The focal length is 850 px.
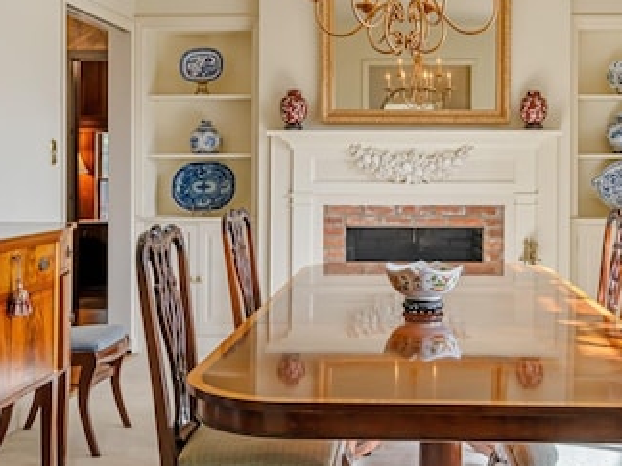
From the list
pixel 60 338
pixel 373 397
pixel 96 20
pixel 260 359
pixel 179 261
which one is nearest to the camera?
pixel 373 397

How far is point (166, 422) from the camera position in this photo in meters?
2.11

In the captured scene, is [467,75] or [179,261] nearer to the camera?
[179,261]

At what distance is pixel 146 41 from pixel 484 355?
448 centimetres

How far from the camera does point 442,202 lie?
5.32 m

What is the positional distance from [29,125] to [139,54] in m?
1.63

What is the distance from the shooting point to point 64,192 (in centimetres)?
462

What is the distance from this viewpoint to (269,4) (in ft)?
17.9

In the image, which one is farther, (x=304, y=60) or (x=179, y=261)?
(x=304, y=60)

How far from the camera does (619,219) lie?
3089mm

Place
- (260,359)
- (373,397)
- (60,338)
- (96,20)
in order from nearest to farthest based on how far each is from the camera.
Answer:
1. (373,397)
2. (260,359)
3. (60,338)
4. (96,20)

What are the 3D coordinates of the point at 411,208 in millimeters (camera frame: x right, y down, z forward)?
(645, -159, 5395)

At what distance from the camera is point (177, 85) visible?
5.95m

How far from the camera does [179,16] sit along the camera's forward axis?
5690mm

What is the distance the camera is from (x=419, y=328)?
215cm

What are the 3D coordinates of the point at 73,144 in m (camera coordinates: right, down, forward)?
(-1.89, -0.71, 7.13)

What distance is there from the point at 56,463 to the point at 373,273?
4.71 feet

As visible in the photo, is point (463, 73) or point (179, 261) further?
point (463, 73)

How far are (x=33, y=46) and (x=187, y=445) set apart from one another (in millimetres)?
2754

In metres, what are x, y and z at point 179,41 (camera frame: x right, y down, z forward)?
(-0.89, -1.32, 5.98)

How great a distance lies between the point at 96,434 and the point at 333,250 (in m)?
2.06

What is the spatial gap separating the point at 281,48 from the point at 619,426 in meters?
4.36

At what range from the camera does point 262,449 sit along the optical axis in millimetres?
2056
